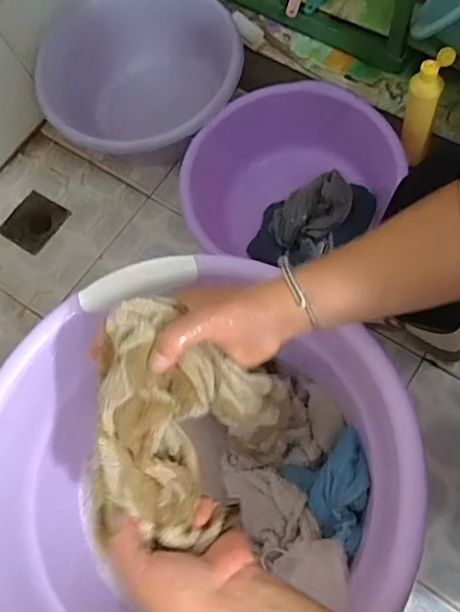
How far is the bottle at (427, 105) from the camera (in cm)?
90.8
